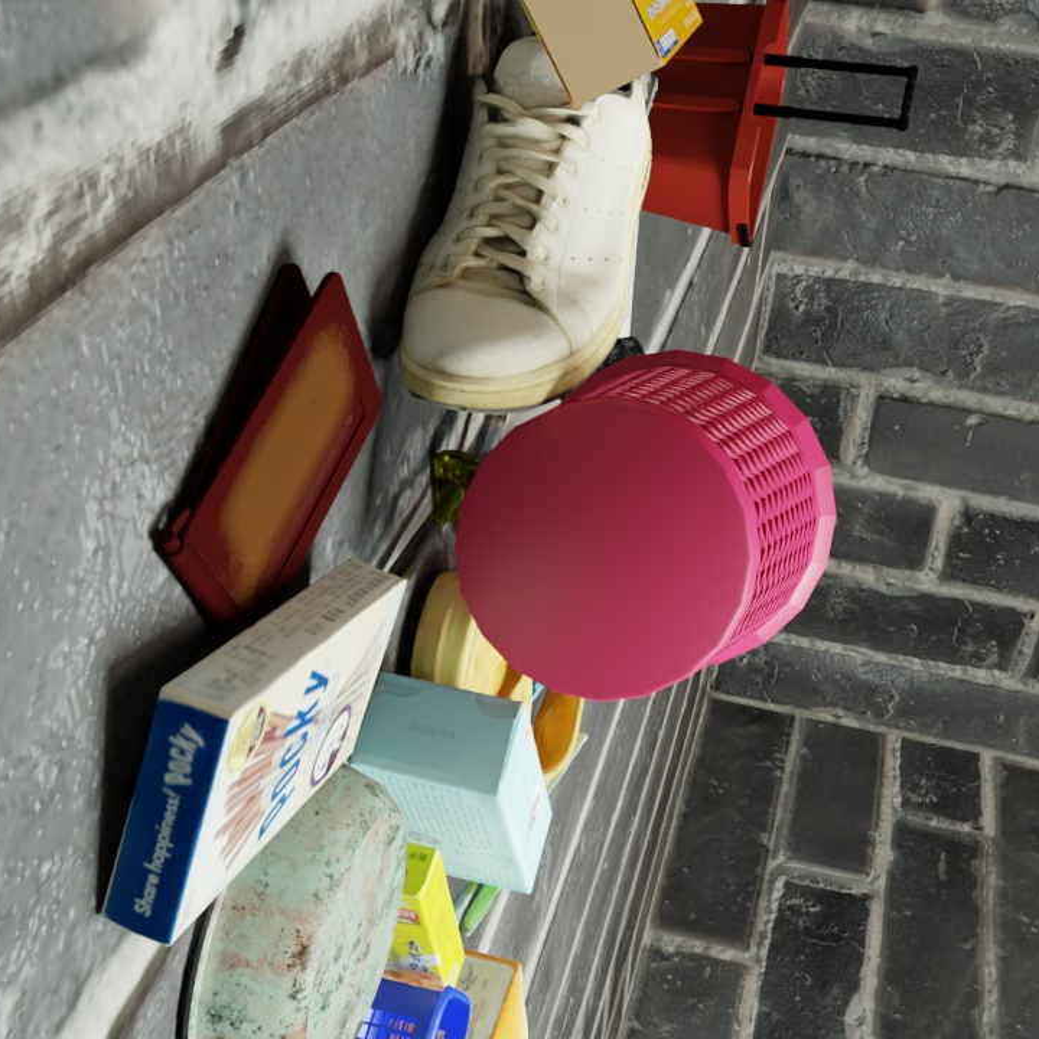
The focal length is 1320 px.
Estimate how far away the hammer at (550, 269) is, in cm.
73.2
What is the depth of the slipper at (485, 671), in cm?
77.5
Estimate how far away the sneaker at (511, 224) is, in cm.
58.8
